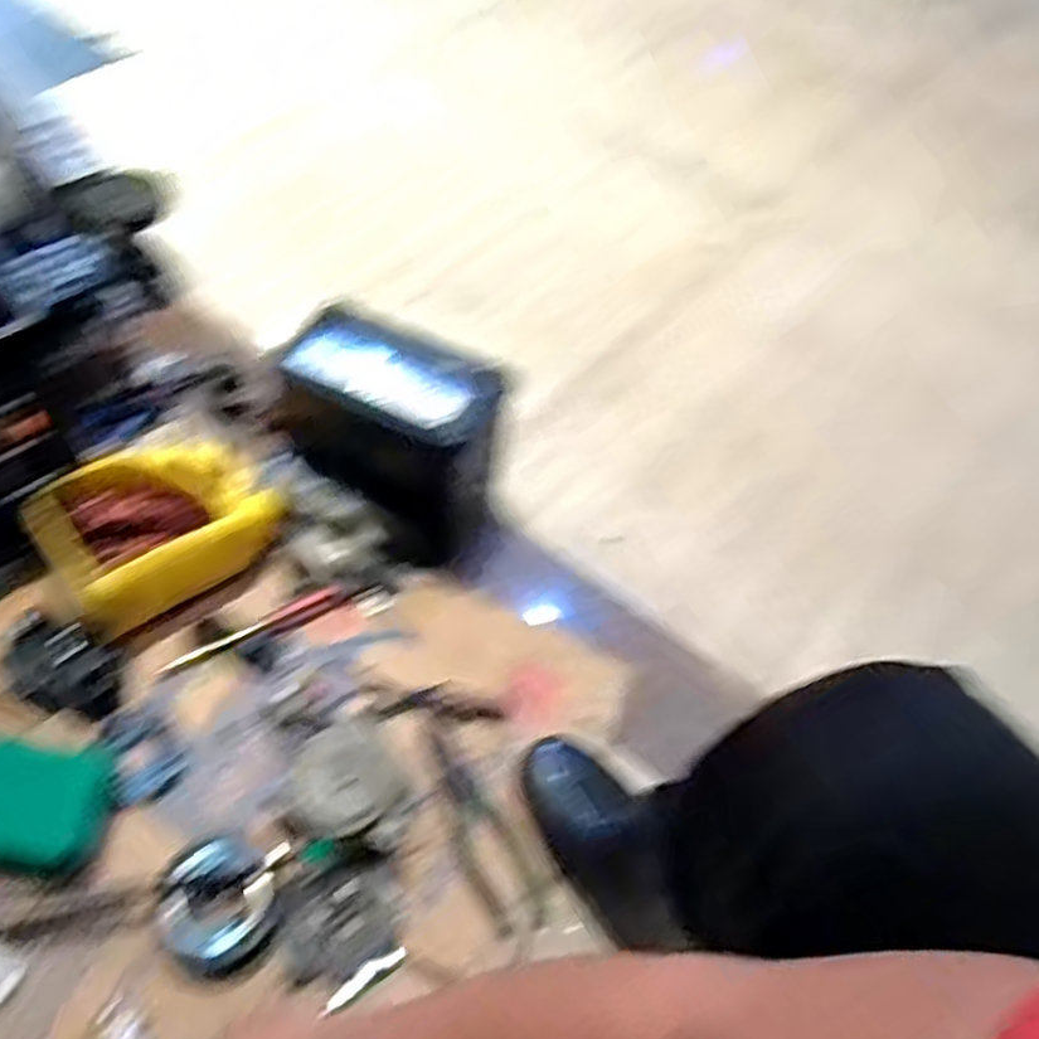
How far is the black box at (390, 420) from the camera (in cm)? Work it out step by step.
Edge pixels: (400, 325), (400, 559)
Physical span across the line of sight ≈ 25.9 cm
Span in the image = 559 − 325 = 234 px
Focal length ≈ 870 px
Depth = focal length × physical span ÷ span in the image = 870 × 25.9 ÷ 234 = 96.3 cm
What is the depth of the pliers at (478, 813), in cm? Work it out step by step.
Edge pixels: (422, 725), (533, 930)
Physical span across the line of sight ≈ 21.3 cm
Span in the image = √((533 − 422)² + (930 − 725)²) = 233 px
Depth = focal length × physical span ÷ span in the image = 870 × 21.3 ÷ 233 = 79.5 cm
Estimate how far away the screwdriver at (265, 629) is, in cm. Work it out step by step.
Edge pixels: (159, 678), (346, 590)
Physical span across the line of sight ≈ 21.4 cm
Span in the image = √((346 − 159)² + (678 − 590)²) = 207 px
Depth = focal length × physical span ÷ span in the image = 870 × 21.4 ÷ 207 = 89.9 cm
